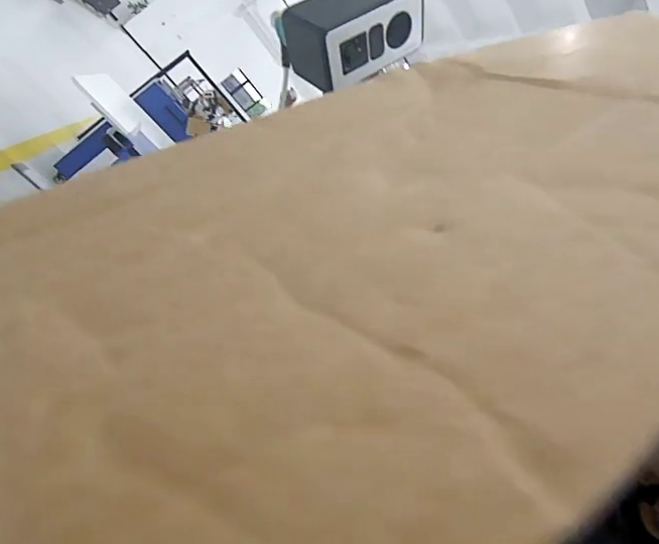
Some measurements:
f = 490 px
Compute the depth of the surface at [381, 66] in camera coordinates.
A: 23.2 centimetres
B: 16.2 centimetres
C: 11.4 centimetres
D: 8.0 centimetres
A
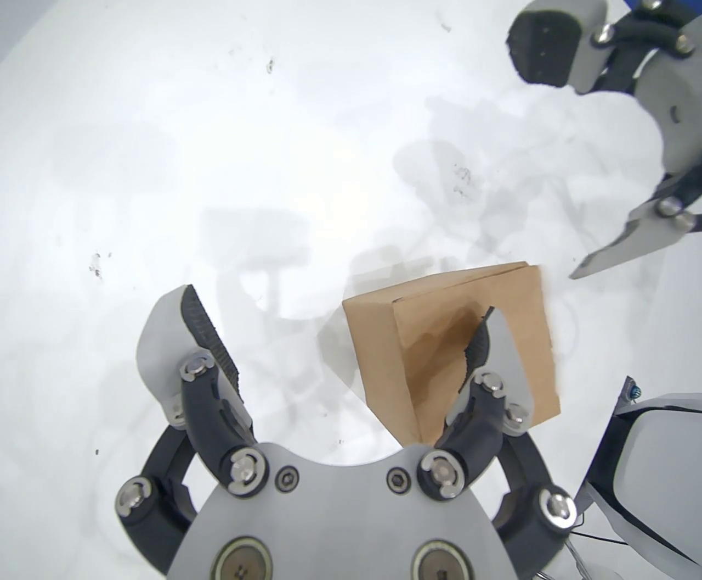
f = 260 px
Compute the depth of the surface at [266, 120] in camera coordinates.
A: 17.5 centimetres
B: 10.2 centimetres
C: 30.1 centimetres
A
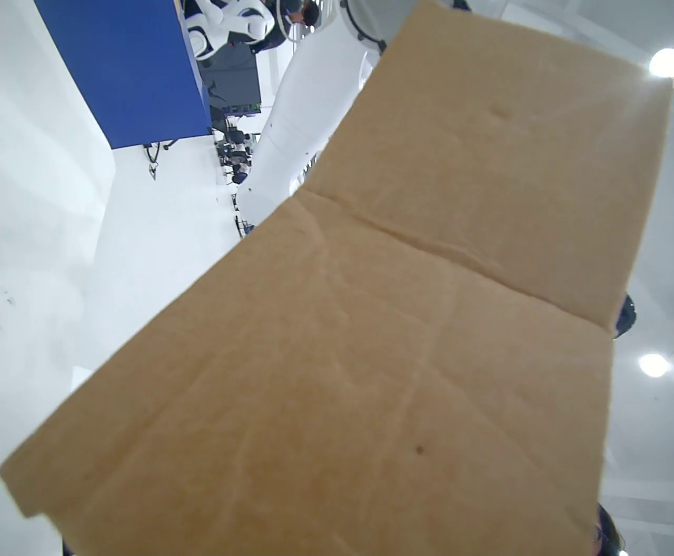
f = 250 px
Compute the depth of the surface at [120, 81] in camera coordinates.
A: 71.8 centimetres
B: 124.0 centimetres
A
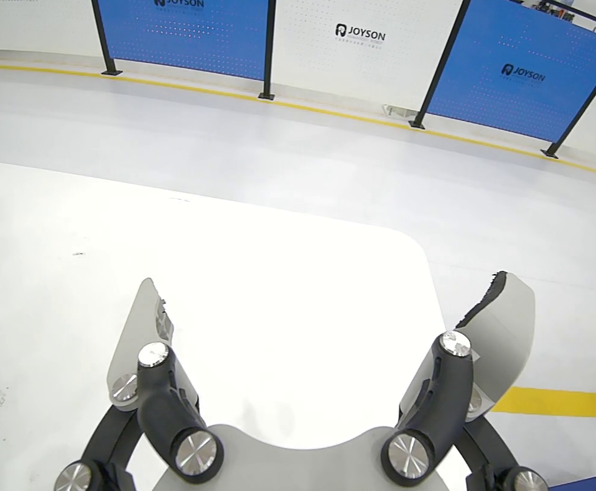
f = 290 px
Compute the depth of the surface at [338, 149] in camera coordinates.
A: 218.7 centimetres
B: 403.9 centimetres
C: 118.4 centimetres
A
